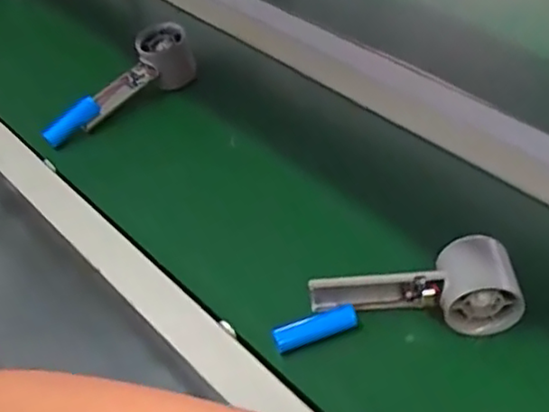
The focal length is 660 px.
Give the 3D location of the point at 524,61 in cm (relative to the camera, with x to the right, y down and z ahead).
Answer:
(52.5, -30.2, 141.3)

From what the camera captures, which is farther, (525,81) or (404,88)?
(525,81)

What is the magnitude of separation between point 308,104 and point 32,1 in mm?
431

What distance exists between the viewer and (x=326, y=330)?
511 millimetres

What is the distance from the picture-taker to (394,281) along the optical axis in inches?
20.23

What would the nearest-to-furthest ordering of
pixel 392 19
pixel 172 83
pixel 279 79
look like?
pixel 172 83 → pixel 279 79 → pixel 392 19

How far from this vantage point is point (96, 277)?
565 millimetres

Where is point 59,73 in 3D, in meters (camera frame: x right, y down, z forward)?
(-0.328, -0.201, 1.015)

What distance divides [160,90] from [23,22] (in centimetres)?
33.0

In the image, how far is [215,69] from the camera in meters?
1.008

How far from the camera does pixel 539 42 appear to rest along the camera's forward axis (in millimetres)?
1383

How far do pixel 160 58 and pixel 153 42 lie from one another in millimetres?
19

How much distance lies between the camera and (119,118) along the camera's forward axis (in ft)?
2.360

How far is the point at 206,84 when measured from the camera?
40.34 inches

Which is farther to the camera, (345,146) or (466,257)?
(345,146)

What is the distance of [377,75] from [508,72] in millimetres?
725

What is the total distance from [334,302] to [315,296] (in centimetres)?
1.6

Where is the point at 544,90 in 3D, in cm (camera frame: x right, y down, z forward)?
(57.8, -24.5, 143.1)

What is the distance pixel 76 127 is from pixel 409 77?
1.300 ft

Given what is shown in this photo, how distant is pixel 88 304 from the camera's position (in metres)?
0.550

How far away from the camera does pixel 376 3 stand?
1.384m

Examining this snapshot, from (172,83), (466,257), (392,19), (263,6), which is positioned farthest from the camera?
(392,19)

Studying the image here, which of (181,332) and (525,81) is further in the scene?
(525,81)
